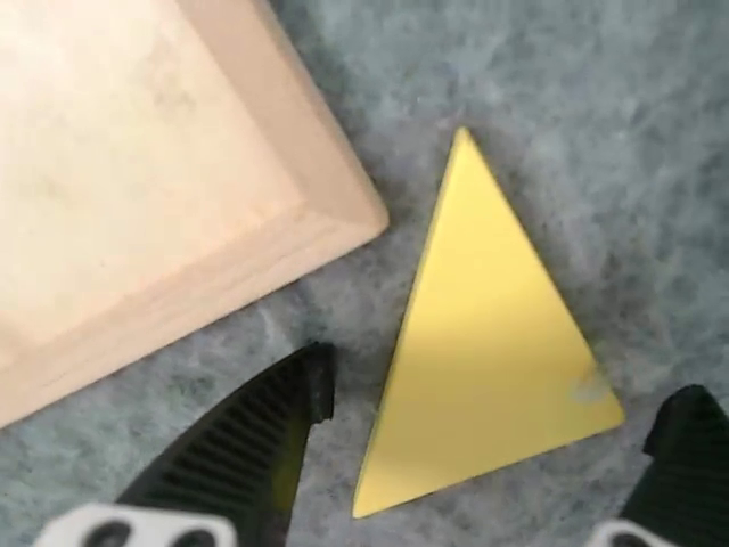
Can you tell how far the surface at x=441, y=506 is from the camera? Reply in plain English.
The distance from the camera to the surface at x=441, y=506 is 0.134 metres.
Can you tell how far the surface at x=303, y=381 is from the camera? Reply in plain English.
The distance from the camera to the surface at x=303, y=381 is 0.106 metres.
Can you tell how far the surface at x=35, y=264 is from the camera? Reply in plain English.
The distance from the camera to the surface at x=35, y=264 is 0.105 metres.
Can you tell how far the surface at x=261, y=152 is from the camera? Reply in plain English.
The distance from the camera to the surface at x=261, y=152 is 0.092 metres.
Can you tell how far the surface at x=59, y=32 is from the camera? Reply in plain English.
The distance from the camera to the surface at x=59, y=32 is 0.084 metres.
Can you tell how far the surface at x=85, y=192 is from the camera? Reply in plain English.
The distance from the camera to the surface at x=85, y=192 is 0.097 metres.
